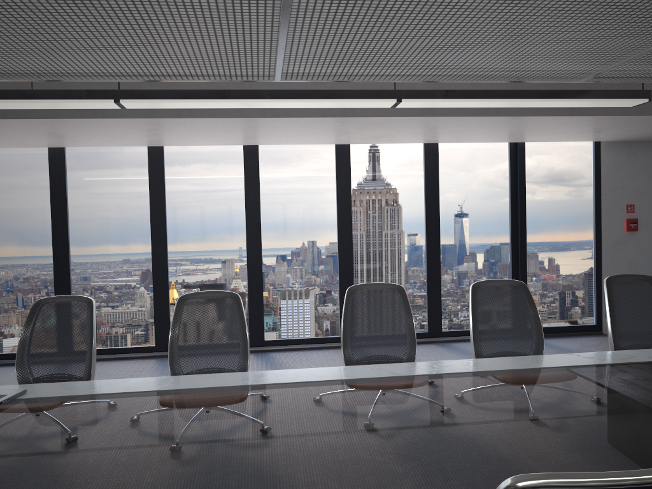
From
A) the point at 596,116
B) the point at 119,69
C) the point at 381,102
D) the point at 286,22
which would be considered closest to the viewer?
the point at 286,22

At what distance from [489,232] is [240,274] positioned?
10.7 ft

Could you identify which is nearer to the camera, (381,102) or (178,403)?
(178,403)

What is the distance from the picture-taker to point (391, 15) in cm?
204

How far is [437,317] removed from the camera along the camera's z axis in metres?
7.34

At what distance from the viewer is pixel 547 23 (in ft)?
7.09

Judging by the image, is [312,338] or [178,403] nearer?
[178,403]

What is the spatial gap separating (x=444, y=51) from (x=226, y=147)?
15.9 ft

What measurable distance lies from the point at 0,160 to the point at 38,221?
0.83m

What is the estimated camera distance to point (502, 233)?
24.4 ft

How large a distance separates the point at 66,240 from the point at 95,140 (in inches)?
56.0

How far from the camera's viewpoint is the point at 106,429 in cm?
233

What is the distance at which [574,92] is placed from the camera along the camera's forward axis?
430 cm

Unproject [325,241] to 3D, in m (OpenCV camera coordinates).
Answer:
(-0.01, -0.04, 7.15)

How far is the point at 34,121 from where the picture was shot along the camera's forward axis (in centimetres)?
498

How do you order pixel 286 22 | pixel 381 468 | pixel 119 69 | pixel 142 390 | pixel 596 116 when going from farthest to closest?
pixel 596 116, pixel 142 390, pixel 119 69, pixel 286 22, pixel 381 468

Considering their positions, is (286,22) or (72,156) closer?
(286,22)

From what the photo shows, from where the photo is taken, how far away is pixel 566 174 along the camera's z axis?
293 inches

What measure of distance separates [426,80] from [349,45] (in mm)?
691

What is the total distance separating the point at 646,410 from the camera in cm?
238

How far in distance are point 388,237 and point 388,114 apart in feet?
7.63

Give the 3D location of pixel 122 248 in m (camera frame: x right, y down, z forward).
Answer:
(-2.47, 0.04, 6.87)

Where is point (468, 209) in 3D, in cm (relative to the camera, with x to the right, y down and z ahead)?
(185, -45, 736)
